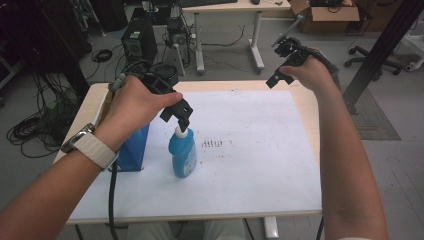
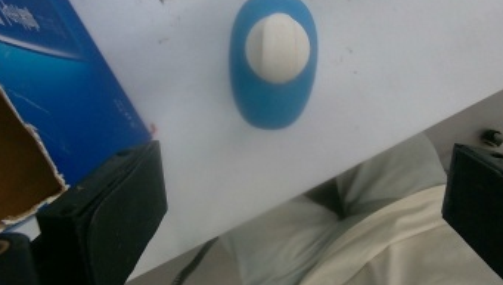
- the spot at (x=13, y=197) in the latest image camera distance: 28 cm.
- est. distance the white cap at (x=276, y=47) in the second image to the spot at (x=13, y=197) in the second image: 26 cm.
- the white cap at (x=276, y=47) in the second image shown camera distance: 15 cm.
